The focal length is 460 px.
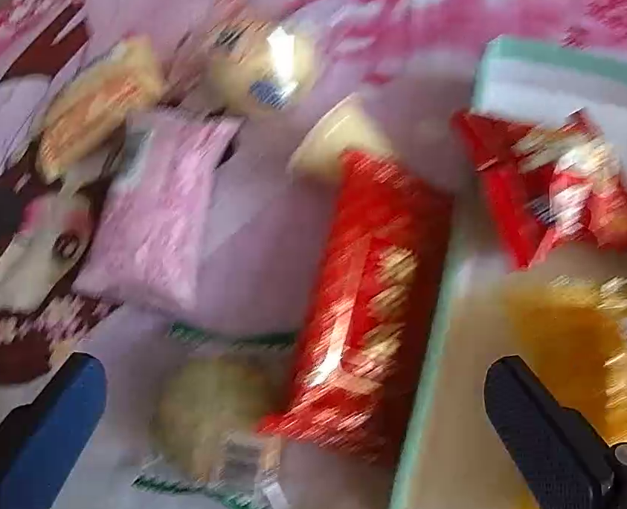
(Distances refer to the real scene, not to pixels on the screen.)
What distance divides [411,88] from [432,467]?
7.35 inches

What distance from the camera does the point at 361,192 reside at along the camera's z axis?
181 mm

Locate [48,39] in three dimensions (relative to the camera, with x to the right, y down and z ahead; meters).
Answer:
(-0.232, -0.187, 0.321)

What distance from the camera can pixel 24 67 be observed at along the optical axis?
30.7 centimetres

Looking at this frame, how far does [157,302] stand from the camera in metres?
0.20

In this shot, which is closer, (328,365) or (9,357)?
(328,365)

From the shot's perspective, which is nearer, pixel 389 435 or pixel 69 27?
pixel 389 435

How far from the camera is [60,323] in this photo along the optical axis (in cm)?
21.4

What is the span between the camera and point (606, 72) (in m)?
0.19

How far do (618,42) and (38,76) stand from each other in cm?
42.0

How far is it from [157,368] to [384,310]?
105 millimetres

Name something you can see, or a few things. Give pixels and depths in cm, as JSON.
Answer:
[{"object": "crinkly red packet", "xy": [362, 293], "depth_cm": 16.9}, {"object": "box", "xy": [421, 412], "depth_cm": 14.0}]

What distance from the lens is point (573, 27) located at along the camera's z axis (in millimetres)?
229

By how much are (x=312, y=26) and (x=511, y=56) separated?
5.14 inches

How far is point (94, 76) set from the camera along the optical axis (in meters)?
0.23

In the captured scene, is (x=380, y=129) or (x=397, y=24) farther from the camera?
(x=397, y=24)

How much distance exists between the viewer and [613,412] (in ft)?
0.35

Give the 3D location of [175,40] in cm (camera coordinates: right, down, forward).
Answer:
(-9.7, -15.1, 28.9)
